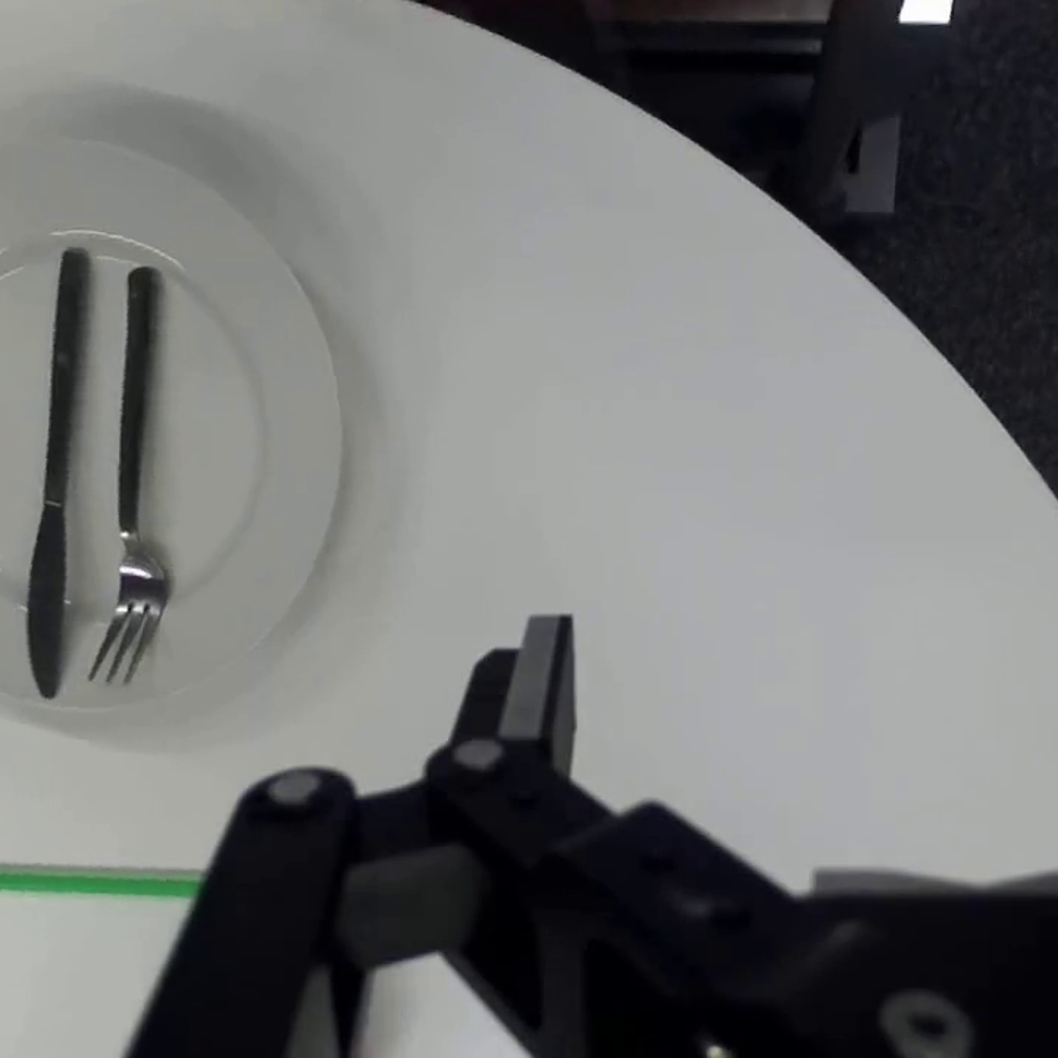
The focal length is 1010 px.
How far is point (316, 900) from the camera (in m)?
0.09
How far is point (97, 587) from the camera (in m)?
0.47
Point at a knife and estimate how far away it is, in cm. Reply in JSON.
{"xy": [75, 262], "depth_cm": 45.6}
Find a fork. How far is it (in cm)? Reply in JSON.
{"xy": [140, 570], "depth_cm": 46.5}
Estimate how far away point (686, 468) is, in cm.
45.7
